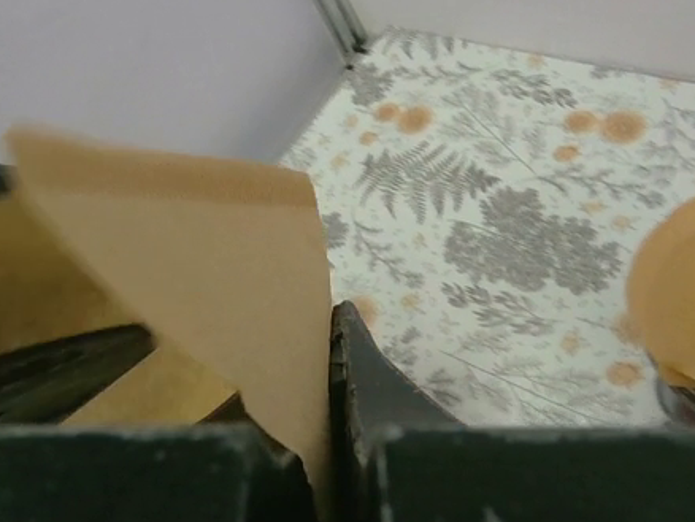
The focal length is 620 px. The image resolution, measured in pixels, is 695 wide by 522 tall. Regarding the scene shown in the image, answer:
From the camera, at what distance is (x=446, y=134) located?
0.659 metres

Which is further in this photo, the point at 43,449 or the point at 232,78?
the point at 232,78

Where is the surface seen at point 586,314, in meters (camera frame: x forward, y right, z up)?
(0.503, 0.192, -0.043)

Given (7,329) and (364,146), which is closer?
(7,329)

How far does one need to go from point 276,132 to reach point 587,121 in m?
0.391

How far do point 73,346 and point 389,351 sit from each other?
43.5 centimetres

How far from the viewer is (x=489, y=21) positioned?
67.0 centimetres

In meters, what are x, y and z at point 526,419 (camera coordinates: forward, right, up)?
(0.480, 0.136, -0.121)

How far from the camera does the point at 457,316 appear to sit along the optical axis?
547 mm

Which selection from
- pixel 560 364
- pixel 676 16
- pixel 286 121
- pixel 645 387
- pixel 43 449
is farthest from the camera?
pixel 286 121

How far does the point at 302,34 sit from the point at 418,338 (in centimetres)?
44.2

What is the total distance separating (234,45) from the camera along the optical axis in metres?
0.714

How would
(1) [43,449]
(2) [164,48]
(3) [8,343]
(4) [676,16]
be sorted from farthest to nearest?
(2) [164,48]
(4) [676,16]
(3) [8,343]
(1) [43,449]

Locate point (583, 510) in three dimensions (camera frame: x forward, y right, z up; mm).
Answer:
(32, 12, -13)

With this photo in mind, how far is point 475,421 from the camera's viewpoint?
496 millimetres

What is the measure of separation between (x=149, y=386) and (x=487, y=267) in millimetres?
457

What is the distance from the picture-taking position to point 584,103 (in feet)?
1.993

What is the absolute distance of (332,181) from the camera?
69.0 centimetres

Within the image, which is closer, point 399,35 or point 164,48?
point 164,48

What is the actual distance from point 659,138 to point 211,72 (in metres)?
0.473

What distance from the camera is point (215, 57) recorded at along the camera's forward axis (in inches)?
27.57

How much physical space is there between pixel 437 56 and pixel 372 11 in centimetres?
11.9

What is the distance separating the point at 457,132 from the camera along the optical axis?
0.654 meters
